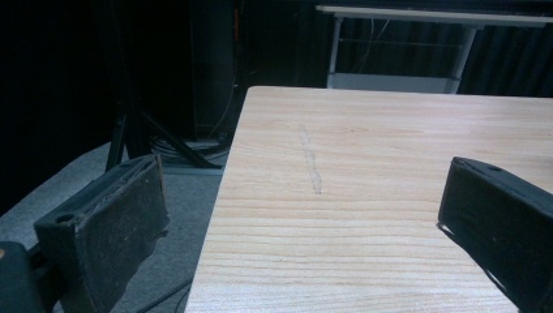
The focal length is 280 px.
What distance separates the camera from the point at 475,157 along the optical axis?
0.308 metres

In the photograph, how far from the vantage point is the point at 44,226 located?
5.4cm

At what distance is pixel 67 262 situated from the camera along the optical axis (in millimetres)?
56
